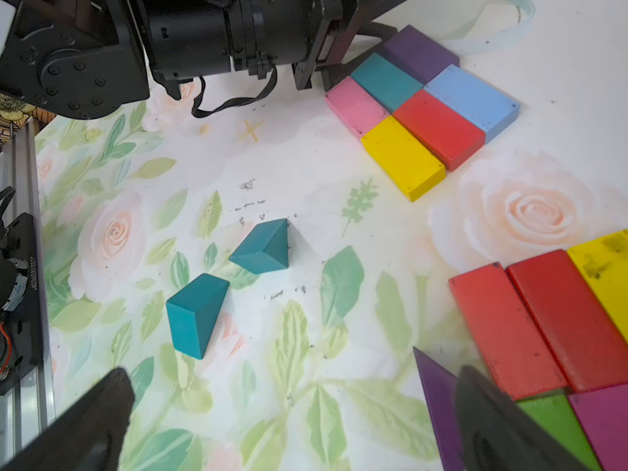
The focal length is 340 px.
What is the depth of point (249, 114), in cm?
35.0
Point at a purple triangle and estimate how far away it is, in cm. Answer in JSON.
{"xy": [438, 383], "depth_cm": 16.7}
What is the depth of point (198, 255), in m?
0.300
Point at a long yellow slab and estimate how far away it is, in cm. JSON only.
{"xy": [408, 163], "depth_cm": 24.1}
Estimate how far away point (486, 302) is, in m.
0.185
